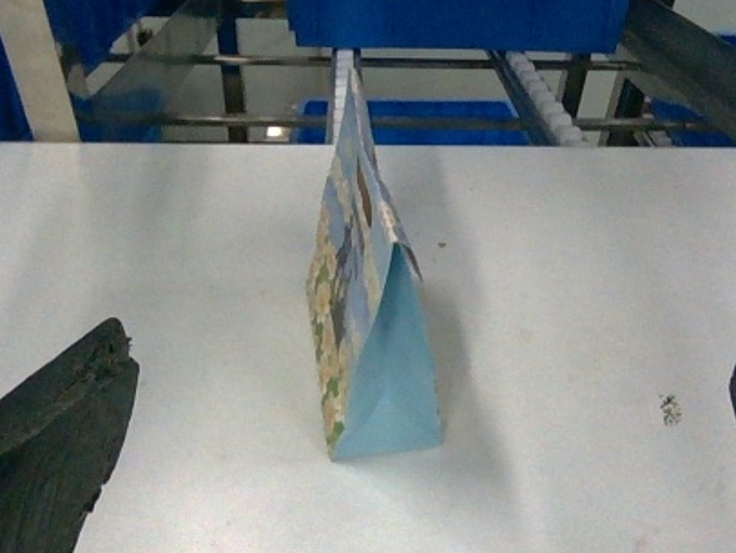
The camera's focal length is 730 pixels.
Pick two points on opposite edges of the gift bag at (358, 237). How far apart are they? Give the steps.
Physical span ≈ 16.3 cm
Opposite edges: (343, 114), (386, 451)
Span in the image = √((386 - 343)² + (451 - 114)²) = 340 px
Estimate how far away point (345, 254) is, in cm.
35.9
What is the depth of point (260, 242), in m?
0.475
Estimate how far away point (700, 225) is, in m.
0.498
